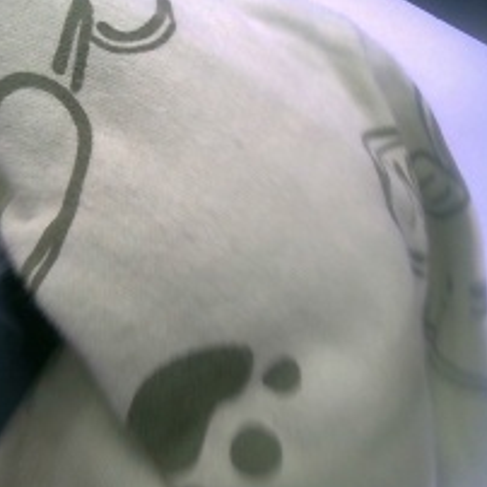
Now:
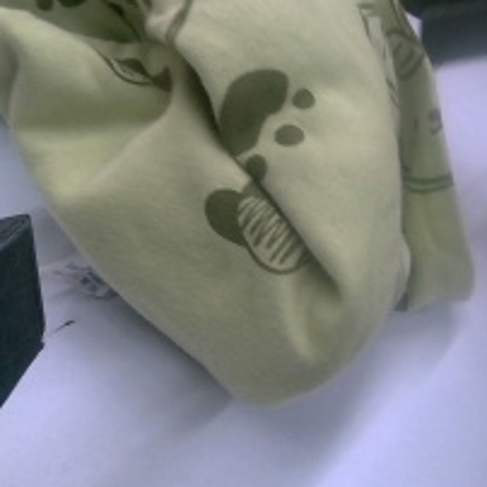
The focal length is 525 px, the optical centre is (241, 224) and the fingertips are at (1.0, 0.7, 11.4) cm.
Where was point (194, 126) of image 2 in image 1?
[90, 417]
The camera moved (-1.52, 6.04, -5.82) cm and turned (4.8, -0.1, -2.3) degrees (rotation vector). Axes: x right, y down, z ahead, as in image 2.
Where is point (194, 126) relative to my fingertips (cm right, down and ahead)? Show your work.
Match in image 1: (90, 417)
Lens distortion: small
Without the rotation = (90, 417) rotated by (-4.8, 0.1, 2.3) degrees = (77, 462)
Shift in y = 462 - 126 = 336 px
Pixels from centre = 462 - 224 = 238 px
Depth = (focal length * move down - pixels from centre * move ahead) / shift = (525 * 6.04 - 238 * (-5.82)) / 336 = (3171 - (-1385.16)) / 336 = 4556.16 / 336 = 13.6 cm
Right of the camera = (x - centre x) * depth / focal length = (194 - 241) * 13.6 / 525 = -1.2 cm
Down from the camera = (y - centre y) * depth / focal length = (126 - 224) * 13.6 / 525 = -2.5 cm
Offset = (right, down, depth) - fingertips = (-1.2, -2.5, 13.6) - (1.0, 0.7, 11.4) = (-2.2, -3.2, 2.2) cm
Between the fingers? no
